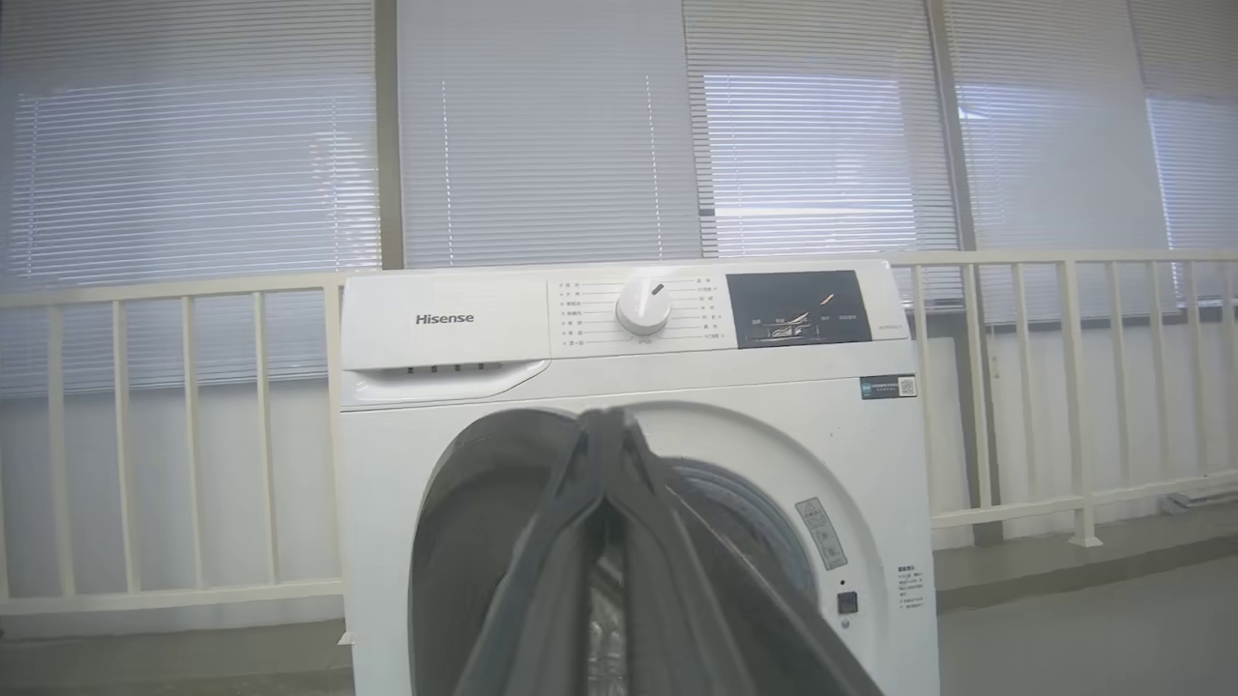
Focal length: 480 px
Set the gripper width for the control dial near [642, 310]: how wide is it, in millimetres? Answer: Approx. 54 millimetres.
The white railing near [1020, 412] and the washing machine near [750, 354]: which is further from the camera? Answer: The white railing.
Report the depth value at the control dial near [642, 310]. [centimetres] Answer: Approx. 47.0 centimetres.
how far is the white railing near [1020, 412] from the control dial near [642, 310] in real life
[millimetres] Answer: Approx. 1421 millimetres.
